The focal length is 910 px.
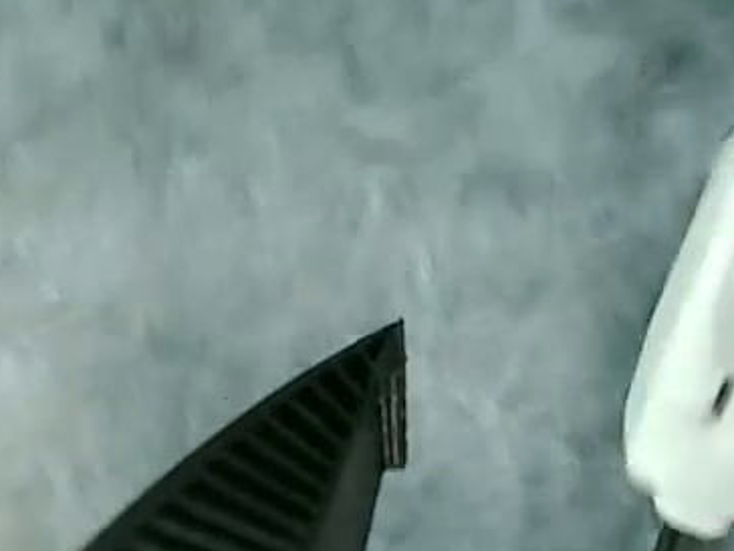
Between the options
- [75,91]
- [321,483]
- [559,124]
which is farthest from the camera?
[75,91]

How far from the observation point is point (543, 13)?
120mm

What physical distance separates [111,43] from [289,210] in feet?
0.122

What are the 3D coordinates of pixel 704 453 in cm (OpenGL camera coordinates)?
(4.6, -2.4, -12.2)

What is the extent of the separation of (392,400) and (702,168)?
0.053m

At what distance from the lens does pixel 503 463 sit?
0.152 metres

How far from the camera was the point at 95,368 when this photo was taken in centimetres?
17.1

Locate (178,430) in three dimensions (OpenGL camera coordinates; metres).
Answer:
(-0.033, -0.028, -0.170)

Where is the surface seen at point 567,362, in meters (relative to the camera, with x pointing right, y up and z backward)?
(0.031, -0.014, -0.141)

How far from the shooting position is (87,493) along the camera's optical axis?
0.183 meters

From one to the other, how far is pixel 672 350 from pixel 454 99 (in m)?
0.046

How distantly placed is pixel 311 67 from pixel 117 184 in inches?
1.61

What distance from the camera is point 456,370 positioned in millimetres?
147

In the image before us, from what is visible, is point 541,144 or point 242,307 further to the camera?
point 242,307

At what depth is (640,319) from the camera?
0.134 metres

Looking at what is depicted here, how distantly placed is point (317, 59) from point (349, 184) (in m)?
0.020

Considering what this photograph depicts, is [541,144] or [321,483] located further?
[541,144]

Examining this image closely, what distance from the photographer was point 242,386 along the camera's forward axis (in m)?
0.162

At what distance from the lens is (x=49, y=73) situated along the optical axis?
0.488 feet

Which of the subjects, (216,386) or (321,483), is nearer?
(321,483)

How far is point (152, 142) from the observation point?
0.485 feet

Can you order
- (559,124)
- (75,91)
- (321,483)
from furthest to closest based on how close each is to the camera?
(75,91), (559,124), (321,483)

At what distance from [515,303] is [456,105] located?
3.2 centimetres
